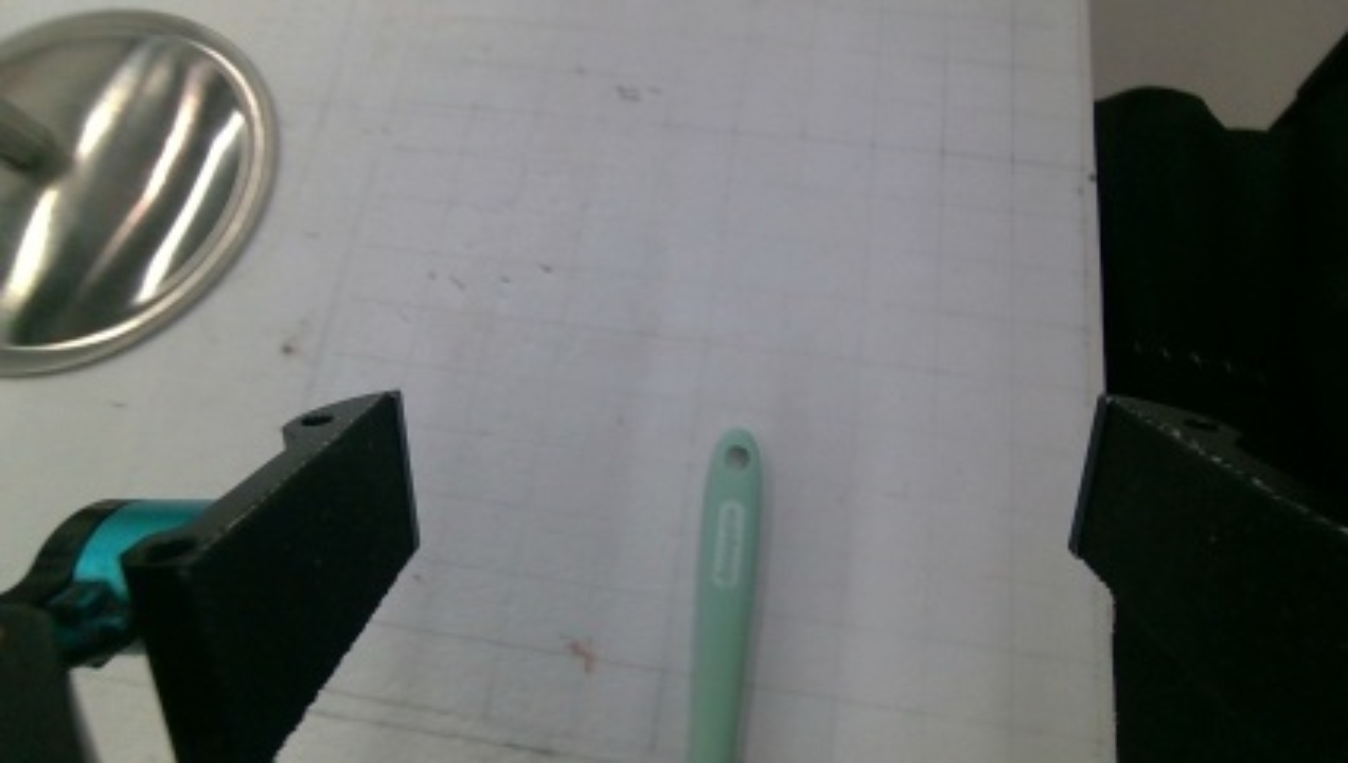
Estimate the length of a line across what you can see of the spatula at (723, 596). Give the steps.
Physical size ≈ 1.7 cm
Edges: (693, 593), (753, 599)
Apparent size = √((753 − 693)² + (599 − 593)²) = 60 px
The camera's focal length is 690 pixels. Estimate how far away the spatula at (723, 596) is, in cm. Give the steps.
Depth = focal length × physical size ÷ apparent size = 690 × 1.7 ÷ 60 = 19.6 cm
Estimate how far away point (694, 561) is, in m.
0.201
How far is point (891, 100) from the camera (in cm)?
24.4
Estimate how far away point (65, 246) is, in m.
0.229
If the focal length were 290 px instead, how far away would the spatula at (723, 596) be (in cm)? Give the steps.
Depth = focal length × physical size ÷ apparent size = 290 × 1.7 ÷ 60 = 8.2 cm
